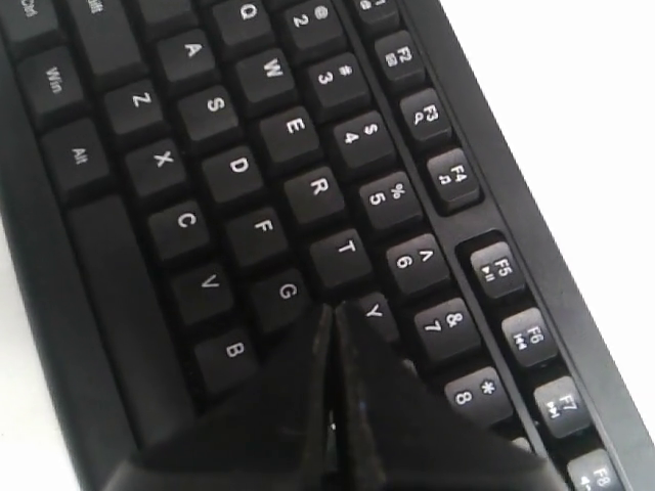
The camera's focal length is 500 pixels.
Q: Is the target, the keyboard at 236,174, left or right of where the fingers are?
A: left
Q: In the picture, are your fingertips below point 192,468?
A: no
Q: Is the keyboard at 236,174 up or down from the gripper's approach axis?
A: up
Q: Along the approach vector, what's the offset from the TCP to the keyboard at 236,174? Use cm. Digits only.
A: 3.2
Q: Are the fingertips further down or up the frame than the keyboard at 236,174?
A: down
